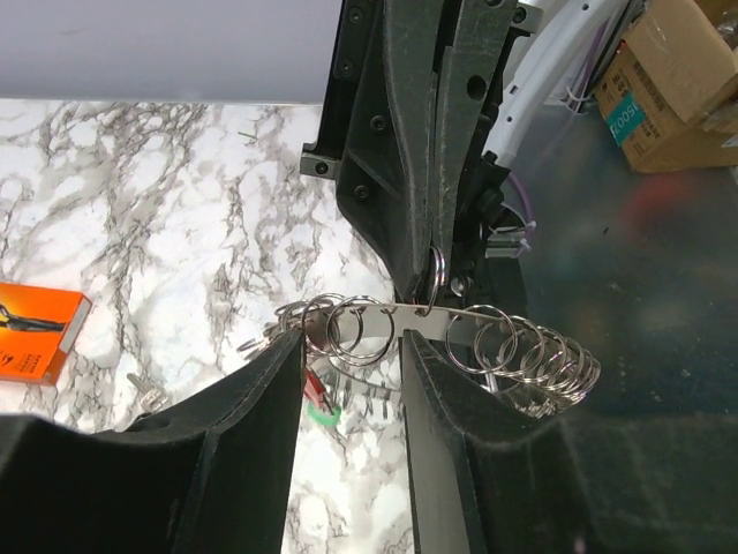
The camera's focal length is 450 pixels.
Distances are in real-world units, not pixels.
Operator: how far away is the spot at (x=265, y=312) from the spot at (x=300, y=343)
Roughly is fine.
Robot: 40 cm.
Operator: More than 20 cm between the camera and the spot at (x=300, y=343)?
Robot: No.
Operator: Find the depth of the spot at (x=361, y=466). Roughly is fine.
Robot: 44 cm.
Operator: Find the distance between the spot at (x=479, y=396) and the camera. Roughly is fine.
Robot: 9 cm.
Operator: From the camera, how far is the spot at (x=659, y=24)? Roughly is fine.
Robot: 58 cm.
Operator: Compare the depth of the spot at (x=50, y=300) and the spot at (x=585, y=450). Which is farther?
Robot: The spot at (x=50, y=300).
Operator: What is the depth value of the spot at (x=265, y=312)? Roughly is fine.
Robot: 52 cm.
Operator: dist the spot at (x=479, y=396) to the spot at (x=585, y=450)? Roughly is fine.
Robot: 6 cm.
